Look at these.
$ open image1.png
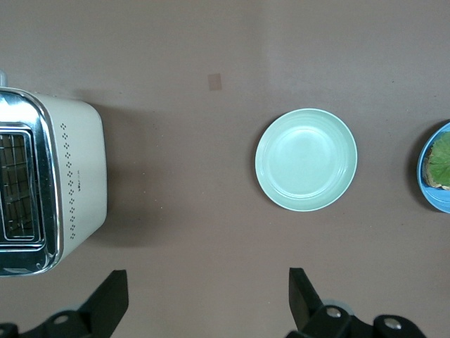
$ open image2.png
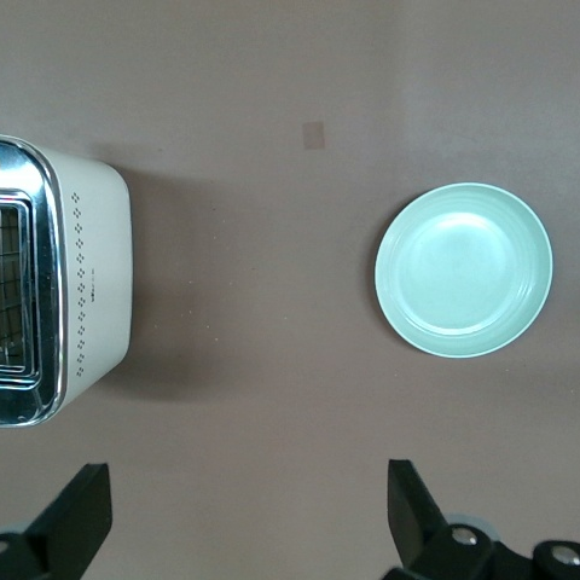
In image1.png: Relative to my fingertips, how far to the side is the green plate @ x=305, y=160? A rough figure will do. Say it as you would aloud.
Right sixteen centimetres.

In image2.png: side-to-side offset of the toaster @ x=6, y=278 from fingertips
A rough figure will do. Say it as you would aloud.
Left twenty-four centimetres.

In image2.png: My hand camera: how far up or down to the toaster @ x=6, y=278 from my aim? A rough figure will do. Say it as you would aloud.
Up five centimetres.

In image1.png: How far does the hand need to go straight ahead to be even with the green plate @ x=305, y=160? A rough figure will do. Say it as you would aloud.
Thirty-eight centimetres.

